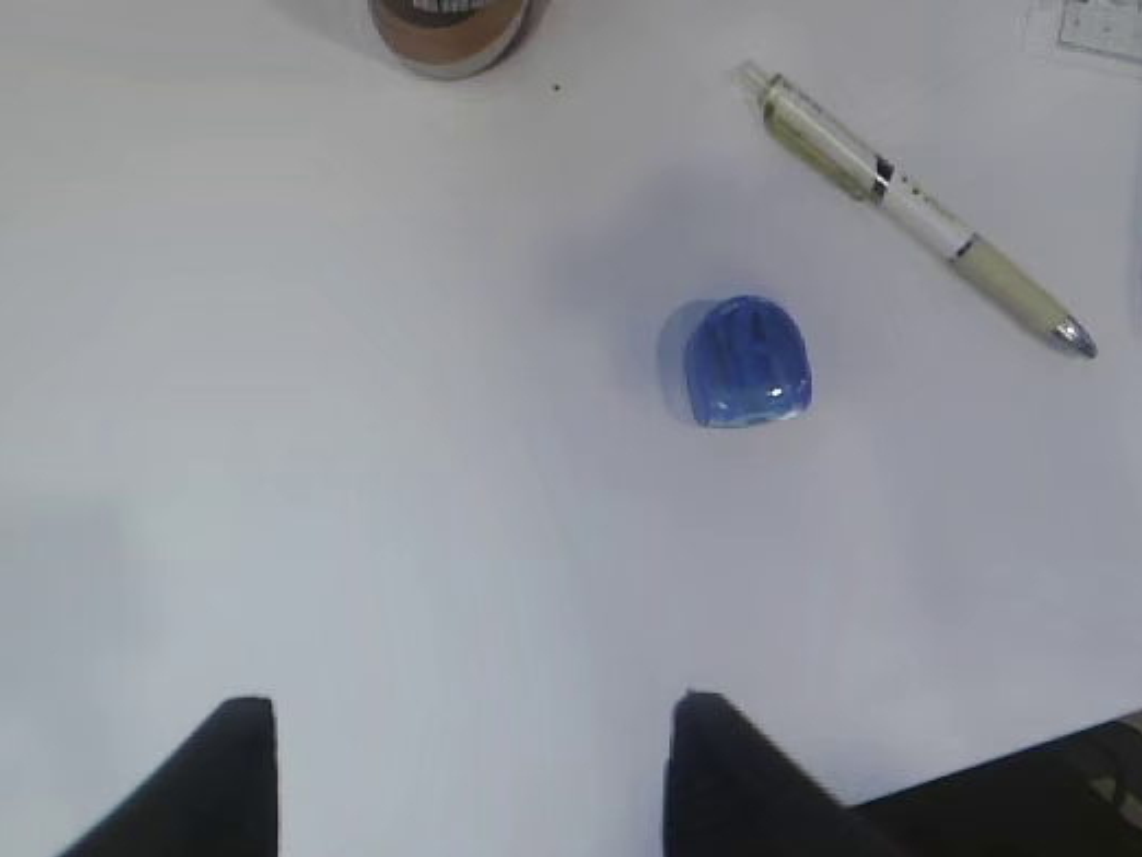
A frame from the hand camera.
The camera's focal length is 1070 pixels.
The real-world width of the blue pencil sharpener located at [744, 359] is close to 1.4 inches.
